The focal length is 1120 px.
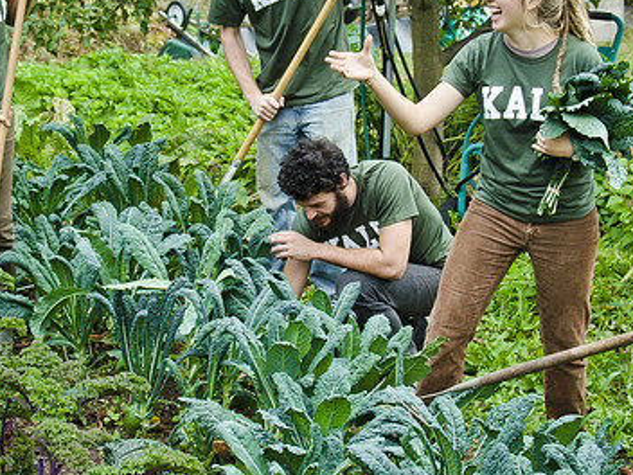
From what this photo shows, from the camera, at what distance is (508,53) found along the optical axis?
159 inches

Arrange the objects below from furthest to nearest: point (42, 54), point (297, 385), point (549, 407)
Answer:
1. point (42, 54)
2. point (549, 407)
3. point (297, 385)

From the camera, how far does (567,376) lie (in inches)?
166

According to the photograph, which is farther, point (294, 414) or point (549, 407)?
point (549, 407)

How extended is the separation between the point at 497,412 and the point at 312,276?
5.89 ft

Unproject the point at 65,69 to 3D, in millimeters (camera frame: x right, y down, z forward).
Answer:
(-2274, -1524, 10004)

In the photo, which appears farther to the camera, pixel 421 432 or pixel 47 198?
pixel 47 198

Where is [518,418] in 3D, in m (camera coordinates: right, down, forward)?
(0.60, 0.54, 3.42)

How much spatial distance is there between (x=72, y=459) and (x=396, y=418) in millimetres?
1077

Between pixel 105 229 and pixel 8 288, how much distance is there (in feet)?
2.53

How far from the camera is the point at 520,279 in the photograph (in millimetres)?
6107

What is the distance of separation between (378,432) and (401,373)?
1.41 ft

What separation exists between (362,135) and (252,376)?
12.3 feet

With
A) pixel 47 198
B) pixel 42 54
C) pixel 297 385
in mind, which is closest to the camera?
pixel 297 385

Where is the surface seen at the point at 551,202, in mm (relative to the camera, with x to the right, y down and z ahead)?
(818, -124, 3964)

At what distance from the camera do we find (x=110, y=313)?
14.6ft

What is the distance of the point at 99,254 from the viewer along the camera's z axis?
4.65 meters

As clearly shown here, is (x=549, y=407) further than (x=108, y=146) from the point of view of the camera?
No

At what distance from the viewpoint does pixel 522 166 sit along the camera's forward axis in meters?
4.03

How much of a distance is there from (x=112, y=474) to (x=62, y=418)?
1.56 feet

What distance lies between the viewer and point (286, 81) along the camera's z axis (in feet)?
16.3

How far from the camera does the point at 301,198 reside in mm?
4474

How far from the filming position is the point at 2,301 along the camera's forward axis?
15.3ft
